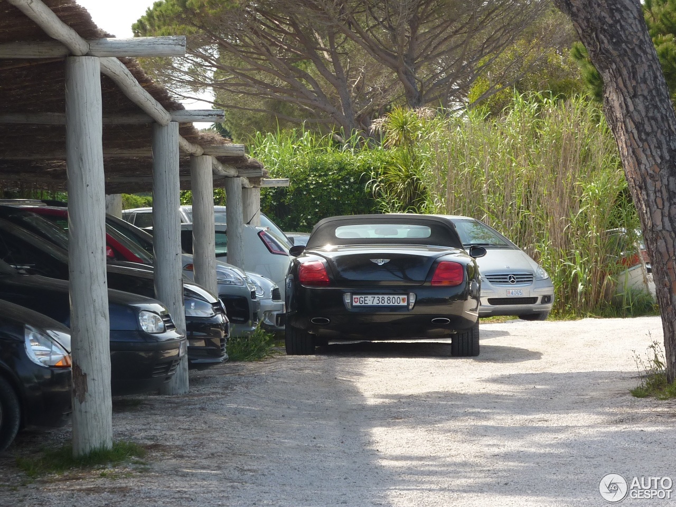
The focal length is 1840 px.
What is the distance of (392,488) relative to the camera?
903 cm

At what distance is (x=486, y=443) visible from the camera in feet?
36.1

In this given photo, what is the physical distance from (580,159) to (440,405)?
16.7 m

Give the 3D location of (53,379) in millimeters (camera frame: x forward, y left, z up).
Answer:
(10336, 1599, -710)

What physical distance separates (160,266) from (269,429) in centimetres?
290

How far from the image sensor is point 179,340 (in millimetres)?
13133

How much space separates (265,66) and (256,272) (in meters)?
29.9

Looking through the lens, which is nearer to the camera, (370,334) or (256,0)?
(370,334)

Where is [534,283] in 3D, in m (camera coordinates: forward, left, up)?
(25.87, -2.76, -0.43)

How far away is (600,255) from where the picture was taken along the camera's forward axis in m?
28.5

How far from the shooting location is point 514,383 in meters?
15.5

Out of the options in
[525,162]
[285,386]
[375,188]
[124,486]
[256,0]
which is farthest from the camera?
[256,0]

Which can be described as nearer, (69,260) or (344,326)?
(69,260)

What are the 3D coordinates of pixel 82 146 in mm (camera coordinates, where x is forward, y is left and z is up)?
(10227, 1418, 597)

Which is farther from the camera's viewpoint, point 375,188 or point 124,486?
point 375,188

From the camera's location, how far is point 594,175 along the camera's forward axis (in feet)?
95.6

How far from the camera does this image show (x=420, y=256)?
18.0 metres

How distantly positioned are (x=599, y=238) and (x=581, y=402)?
1516 cm

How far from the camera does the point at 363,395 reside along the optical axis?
14.6m

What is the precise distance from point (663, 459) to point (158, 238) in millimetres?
5985

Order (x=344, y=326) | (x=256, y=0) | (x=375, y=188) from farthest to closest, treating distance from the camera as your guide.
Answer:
(x=256, y=0), (x=375, y=188), (x=344, y=326)

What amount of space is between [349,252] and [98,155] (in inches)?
318

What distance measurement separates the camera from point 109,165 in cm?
2033
